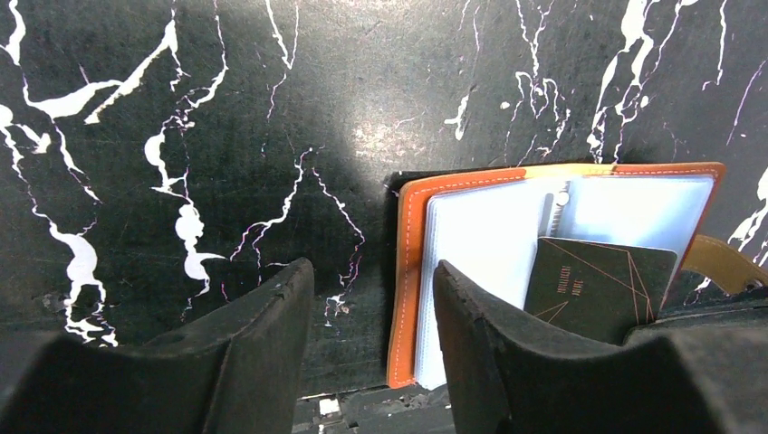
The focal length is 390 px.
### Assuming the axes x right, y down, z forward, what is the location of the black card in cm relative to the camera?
(9.6, 2.7, 16.8)

